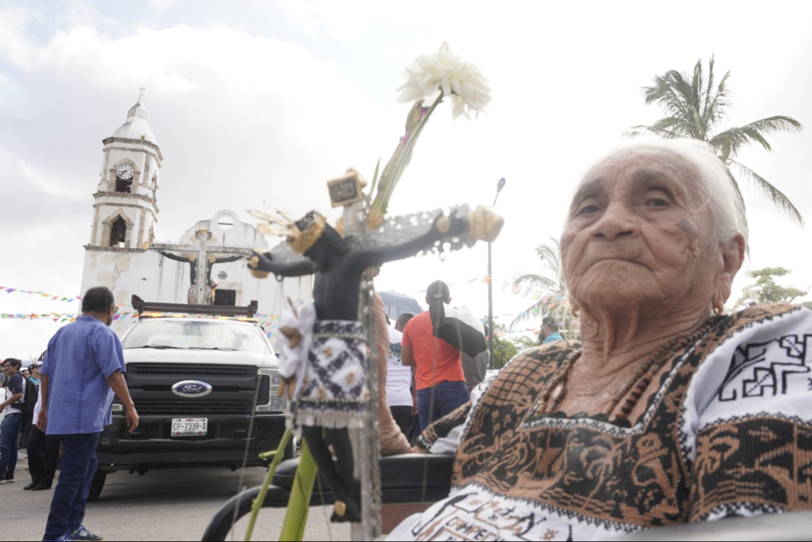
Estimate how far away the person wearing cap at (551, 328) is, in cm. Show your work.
Opposite edges: (550, 316), (550, 342)
Actual size ≈ 28.5 cm
Apparent size = 342 − 316 = 26 px
Focal length ≈ 620 px
Distance from the camera = focal length × actual size ÷ apparent size = 620 × 28.5 ÷ 26 = 679.6 cm
